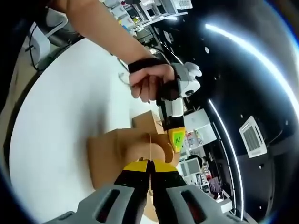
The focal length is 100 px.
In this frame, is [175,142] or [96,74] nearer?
[175,142]

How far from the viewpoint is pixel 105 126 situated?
22.6cm

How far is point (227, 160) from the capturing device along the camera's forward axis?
3.251 metres

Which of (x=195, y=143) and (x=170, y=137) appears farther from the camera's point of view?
(x=195, y=143)

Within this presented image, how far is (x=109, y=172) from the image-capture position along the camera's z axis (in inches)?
4.62

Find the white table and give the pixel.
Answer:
(58, 118)

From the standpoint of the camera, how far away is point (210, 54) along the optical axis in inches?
90.94

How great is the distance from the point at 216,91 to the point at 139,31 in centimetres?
514.3

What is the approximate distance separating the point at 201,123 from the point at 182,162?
2765mm

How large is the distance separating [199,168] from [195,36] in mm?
4026

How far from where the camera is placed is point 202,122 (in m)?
4.385

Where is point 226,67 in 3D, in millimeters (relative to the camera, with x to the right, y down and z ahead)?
(2046, -1196, 1908)

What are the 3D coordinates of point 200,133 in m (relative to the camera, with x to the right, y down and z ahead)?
(2.082, 0.868, 3.660)

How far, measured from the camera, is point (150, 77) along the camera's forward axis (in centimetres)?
20.3

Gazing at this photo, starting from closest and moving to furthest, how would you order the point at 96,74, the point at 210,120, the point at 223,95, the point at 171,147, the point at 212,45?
the point at 171,147 → the point at 96,74 → the point at 212,45 → the point at 223,95 → the point at 210,120

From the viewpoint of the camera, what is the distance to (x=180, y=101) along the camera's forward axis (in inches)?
6.60

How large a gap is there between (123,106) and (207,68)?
364.6cm

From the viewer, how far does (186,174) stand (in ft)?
6.905
